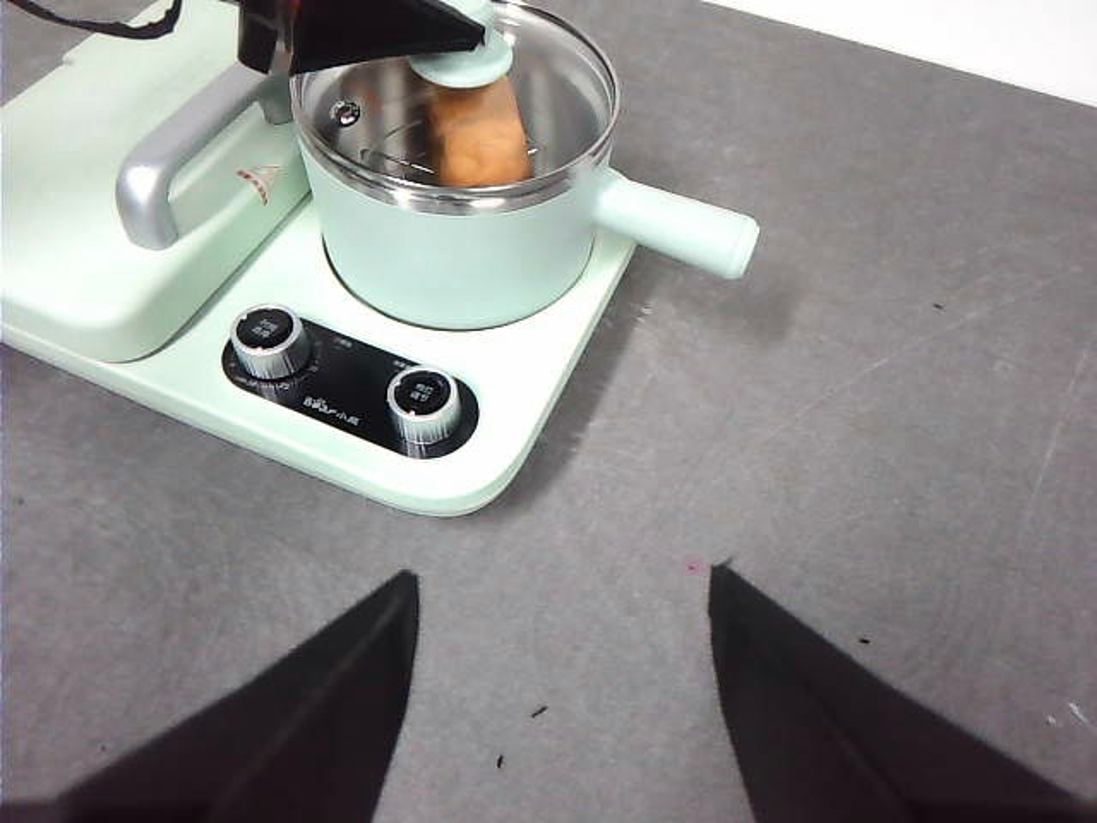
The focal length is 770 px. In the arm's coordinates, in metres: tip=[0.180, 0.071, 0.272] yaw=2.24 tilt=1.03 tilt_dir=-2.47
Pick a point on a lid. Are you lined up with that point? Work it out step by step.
Lid: at (360, 112)
Where the gripper would land, going straight down: below the picture
Gap right in the picture ≈ -0.106 m
Gap up in the picture ≈ 0.309 m
Picture right, in the arm's axes = (cos(yaw), sin(yaw)) = (cos(2.24), sin(2.24)) = (-0.620, 0.784)
Picture up, in the arm's axes = (-sin(yaw), cos(yaw)) = (-0.784, -0.620)
Move = gap right * picture right + gap up * picture up = -0.106 * (-0.620, 0.784) + 0.309 * (-0.784, -0.620) = (-0.177, -0.275) m
Target = tip + move = (0.180, 0.071) + (-0.177, -0.275) = (0.003, -0.204) m
Length of the move = sqrt((-0.177)^2 + (-0.275)^2) = 0.327 m
Lined up (within 0.02 m)? 0.327 >= 0.02, so no
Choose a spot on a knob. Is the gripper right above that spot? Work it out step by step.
Knob: at (271, 343)
Where the gripper would land, going straight down: below the picture
Gap right in the picture ≈ -0.140 m
Gap up in the picture ≈ 0.196 m
Picture right, in the arm's axes = (cos(yaw), sin(yaw)) = (cos(2.24), sin(2.24)) = (-0.620, 0.784)
Picture up, in the arm's axes = (-sin(yaw), cos(yaw)) = (-0.784, -0.620)
Move = gap right * picture right + gap up * picture up = -0.140 * (-0.620, 0.784) + 0.196 * (-0.784, -0.620) = (-0.067, -0.231) m
Target = tip + move = (0.180, 0.071) + (-0.067, -0.231) = (0.113, -0.160) m
Length of the move = sqrt((-0.067)^2 + (-0.231)^2) = 0.241 m
Lined up (within 0.02 m)? 0.241 >= 0.02, so no
